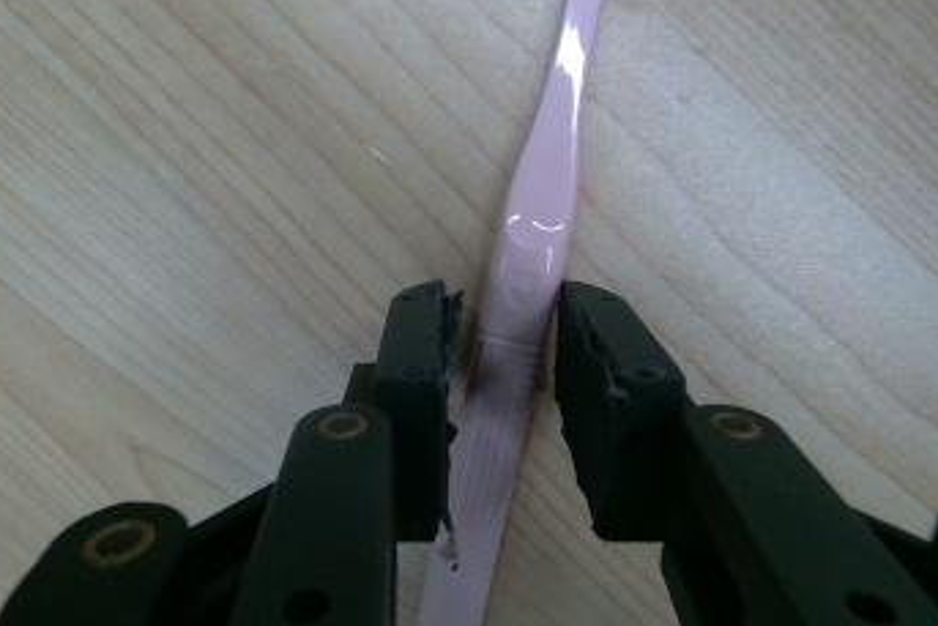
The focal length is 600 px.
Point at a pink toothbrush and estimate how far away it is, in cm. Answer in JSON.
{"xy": [548, 165], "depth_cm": 10.3}
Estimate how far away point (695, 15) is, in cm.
9.9
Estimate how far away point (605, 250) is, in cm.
10.7
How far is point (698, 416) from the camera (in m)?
0.07
